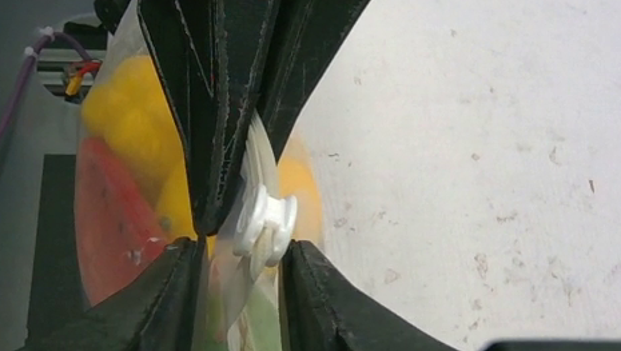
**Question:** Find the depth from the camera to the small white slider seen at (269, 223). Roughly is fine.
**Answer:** 0.15m.

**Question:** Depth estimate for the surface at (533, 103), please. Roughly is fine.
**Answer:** 0.58m.

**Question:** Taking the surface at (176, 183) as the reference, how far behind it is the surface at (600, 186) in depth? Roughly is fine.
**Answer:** 0.31m.

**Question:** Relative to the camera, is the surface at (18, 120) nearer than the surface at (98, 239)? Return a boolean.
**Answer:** False

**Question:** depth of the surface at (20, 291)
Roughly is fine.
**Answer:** 0.42m.

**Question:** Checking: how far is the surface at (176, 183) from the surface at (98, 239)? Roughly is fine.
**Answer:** 0.05m.

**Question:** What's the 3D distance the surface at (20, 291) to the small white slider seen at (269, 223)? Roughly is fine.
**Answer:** 0.35m.

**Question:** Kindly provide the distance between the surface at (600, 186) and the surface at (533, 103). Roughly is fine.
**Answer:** 0.10m.

